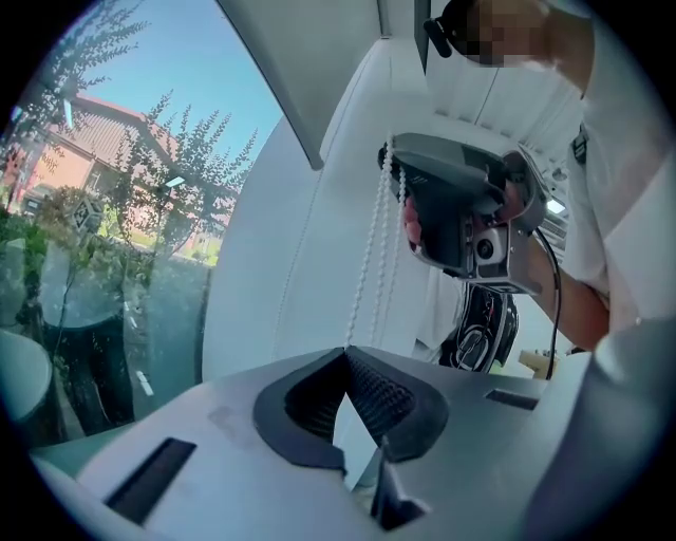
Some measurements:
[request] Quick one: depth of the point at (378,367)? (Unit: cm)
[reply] Looks like 7.3 cm.
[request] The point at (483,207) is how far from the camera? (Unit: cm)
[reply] That's 10.2 cm.
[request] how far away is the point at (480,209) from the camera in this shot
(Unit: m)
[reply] Depth: 0.104 m.
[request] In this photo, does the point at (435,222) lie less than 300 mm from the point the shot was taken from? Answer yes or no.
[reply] yes
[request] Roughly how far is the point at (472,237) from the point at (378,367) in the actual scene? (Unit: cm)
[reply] It comes to 12.8 cm.
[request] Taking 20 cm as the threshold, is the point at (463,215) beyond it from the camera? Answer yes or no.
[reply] no
